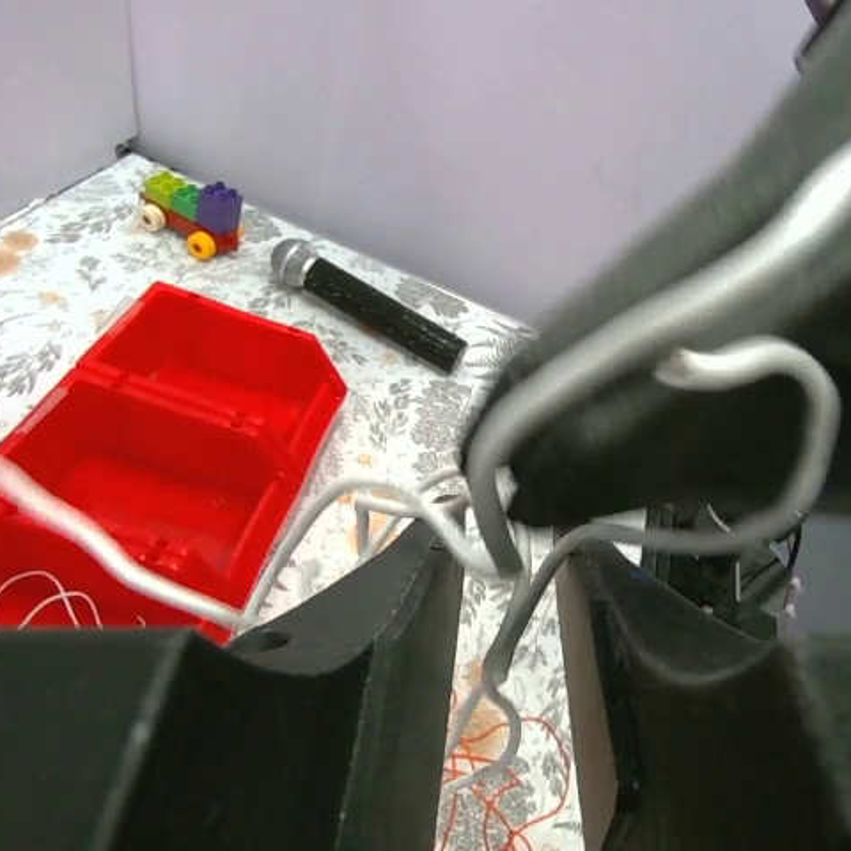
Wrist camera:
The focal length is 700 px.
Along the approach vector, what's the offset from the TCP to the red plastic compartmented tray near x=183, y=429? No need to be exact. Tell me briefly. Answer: The red plastic compartmented tray: 250 mm.
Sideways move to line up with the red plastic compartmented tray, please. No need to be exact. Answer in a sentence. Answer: My estimate is 249 mm to the left.
